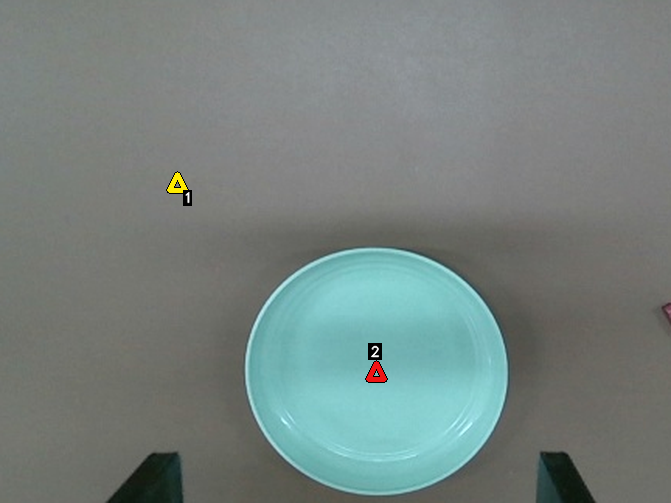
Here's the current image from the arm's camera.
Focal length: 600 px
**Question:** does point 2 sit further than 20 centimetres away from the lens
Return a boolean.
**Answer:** True

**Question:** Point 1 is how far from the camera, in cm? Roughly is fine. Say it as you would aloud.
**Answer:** Forty-seven centimetres.

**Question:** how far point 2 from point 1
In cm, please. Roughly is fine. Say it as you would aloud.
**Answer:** Twenty-one centimetres.

